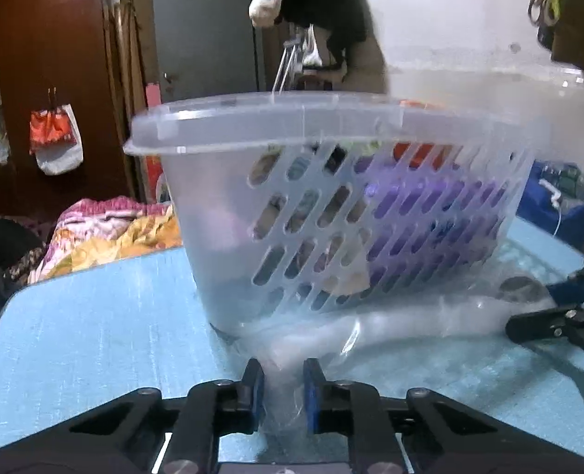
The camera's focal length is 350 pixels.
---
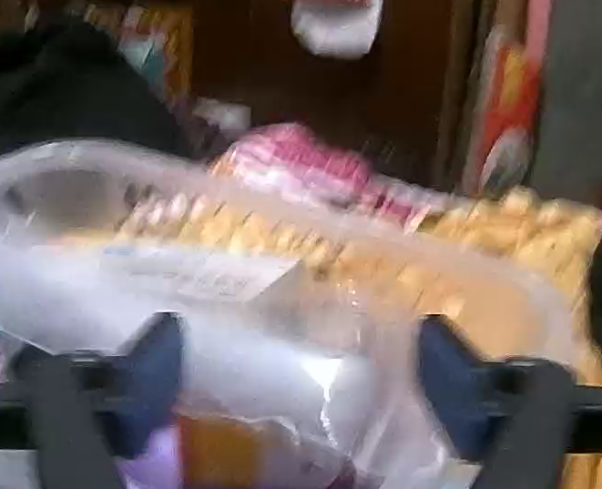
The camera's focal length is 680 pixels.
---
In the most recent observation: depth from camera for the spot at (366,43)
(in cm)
Roughly 228.7 cm.
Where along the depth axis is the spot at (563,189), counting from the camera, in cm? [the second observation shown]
252.5 cm or so.
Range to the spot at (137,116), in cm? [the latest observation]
Roughly 138.8 cm from the viewpoint.
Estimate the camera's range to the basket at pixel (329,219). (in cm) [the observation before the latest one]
17.5 cm or so.
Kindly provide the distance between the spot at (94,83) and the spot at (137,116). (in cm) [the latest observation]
Approximately 11.6 cm.
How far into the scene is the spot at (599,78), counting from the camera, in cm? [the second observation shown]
I'd estimate 233.0 cm.
